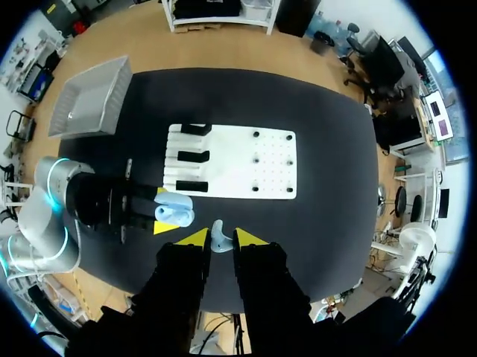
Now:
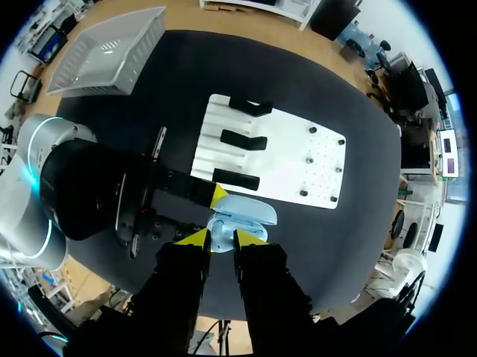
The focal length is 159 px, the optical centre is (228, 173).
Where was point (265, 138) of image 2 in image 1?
[208, 151]
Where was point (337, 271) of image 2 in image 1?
[319, 258]
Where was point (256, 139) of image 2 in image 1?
[204, 153]
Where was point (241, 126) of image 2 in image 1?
[194, 145]
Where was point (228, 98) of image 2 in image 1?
[180, 125]
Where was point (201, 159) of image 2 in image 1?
[169, 175]
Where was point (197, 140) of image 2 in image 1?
[164, 162]
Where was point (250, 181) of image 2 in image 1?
[200, 186]
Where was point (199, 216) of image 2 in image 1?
hidden
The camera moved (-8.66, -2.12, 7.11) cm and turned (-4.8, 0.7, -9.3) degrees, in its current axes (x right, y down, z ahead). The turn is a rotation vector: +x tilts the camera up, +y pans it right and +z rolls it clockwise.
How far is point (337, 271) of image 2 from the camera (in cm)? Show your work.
Same point in image 1: (319, 258)
Lens distortion: too large to triangulate
Depth by eye ~ 28.2 cm
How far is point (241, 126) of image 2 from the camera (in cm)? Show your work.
Same point in image 1: (194, 145)
Lens distortion: small
Without the rotation = (194, 145) rotated by (4.8, -0.7, 9.3) degrees = (197, 126)
Shift in x = 197 - 241 = -44 px
Pixels from centre = 197 - 228 = -31 px
Depth = (focal length * move right - pixels from centre * move ahead) / shift = (159 * (-8.66) - (-31) * 7.11) / (-44) = (-1376.94 - (-220.41)) / (-44) = -1156.53 / (-44) = 26.3 cm
